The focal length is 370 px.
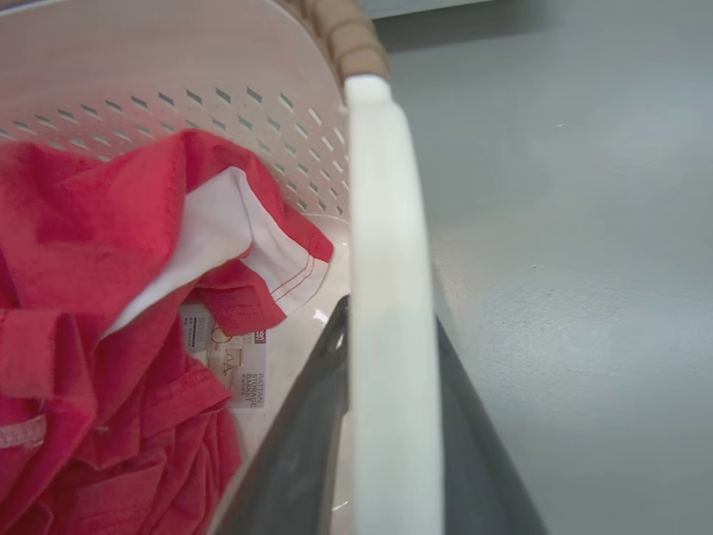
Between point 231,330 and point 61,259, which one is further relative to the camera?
point 231,330

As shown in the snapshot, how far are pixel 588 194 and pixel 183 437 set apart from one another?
25.6cm

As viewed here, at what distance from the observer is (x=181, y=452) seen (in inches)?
7.46

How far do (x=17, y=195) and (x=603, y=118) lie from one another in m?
0.284

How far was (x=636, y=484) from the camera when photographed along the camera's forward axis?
162 millimetres

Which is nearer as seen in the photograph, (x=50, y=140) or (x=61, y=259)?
(x=61, y=259)

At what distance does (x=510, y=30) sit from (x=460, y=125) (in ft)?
0.199

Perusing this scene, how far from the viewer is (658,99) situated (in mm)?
193

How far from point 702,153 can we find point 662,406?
0.140 metres

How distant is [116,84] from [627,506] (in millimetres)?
310

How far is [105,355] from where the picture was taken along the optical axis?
6.19 inches

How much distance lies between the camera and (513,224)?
205mm

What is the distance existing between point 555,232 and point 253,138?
0.545 feet

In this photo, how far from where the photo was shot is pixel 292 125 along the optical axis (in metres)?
0.167

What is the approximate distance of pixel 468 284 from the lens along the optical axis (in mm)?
207

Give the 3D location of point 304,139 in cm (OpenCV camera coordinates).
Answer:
(-2.3, -5.8, 17.3)

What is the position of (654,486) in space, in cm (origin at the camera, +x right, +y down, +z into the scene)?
(15.2, 11.1, 15.9)

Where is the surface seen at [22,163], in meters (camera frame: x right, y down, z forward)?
(-0.138, -0.043, 0.165)

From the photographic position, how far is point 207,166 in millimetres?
187

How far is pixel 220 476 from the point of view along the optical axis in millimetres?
190

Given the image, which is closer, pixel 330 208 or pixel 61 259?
pixel 61 259
